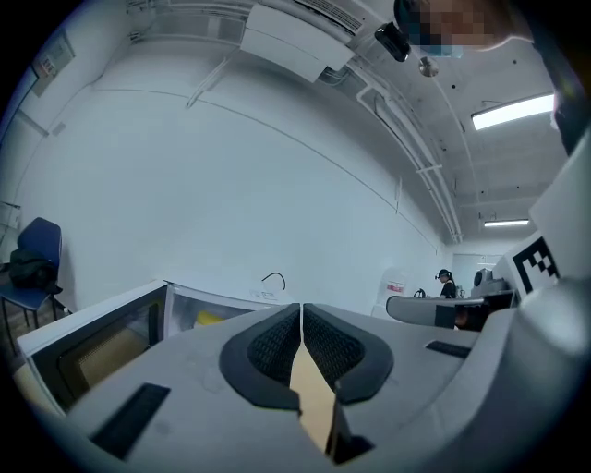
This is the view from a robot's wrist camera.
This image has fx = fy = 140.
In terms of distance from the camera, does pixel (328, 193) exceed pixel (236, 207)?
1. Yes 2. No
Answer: 1
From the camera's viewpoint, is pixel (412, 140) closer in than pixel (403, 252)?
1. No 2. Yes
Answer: 2
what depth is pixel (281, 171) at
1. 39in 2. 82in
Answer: 1
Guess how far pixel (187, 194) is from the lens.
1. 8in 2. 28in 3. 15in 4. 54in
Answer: 2
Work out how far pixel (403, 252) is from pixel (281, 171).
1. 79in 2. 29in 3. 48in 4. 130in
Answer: 1
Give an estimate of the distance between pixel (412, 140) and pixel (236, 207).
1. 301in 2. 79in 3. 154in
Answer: 2
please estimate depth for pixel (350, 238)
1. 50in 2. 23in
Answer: 1
